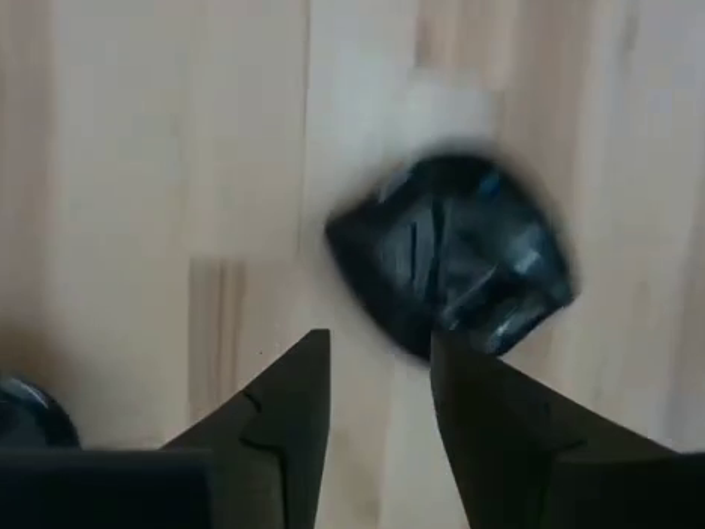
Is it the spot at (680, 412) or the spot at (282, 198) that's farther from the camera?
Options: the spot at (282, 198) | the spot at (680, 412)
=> the spot at (680, 412)
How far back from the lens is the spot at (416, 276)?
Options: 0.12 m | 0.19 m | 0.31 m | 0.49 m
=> 0.19 m
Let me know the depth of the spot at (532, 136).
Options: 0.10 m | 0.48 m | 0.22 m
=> 0.22 m
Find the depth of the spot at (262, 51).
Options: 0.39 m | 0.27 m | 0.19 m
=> 0.19 m
